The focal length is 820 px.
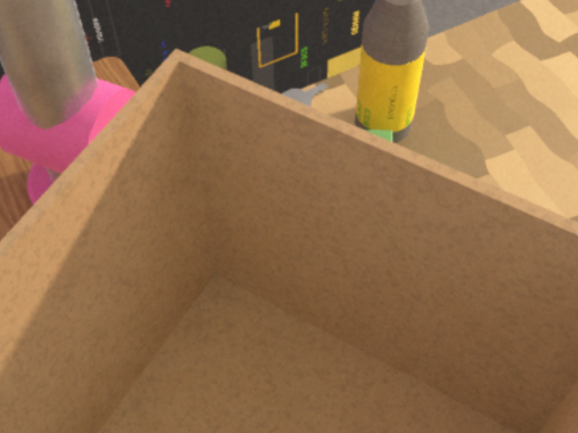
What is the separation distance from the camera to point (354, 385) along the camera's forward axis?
1.805 feet

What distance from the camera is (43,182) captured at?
61.1 centimetres

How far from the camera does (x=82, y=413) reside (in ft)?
1.637

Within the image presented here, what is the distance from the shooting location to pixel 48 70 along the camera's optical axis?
492 millimetres

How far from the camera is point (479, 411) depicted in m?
0.538

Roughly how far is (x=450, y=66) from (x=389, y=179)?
351 mm

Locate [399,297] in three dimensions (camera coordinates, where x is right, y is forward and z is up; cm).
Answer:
(6.5, 48.2, -4.8)

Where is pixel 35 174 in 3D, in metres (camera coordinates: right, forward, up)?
(-0.192, 0.615, 0.032)

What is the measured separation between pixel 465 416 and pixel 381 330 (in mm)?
83

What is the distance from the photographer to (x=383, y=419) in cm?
53.7

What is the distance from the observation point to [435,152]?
2.192ft

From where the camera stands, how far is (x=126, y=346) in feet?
1.688

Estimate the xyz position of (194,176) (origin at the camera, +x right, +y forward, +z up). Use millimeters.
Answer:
(-58, 497, 24)

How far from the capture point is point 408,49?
0.588 meters
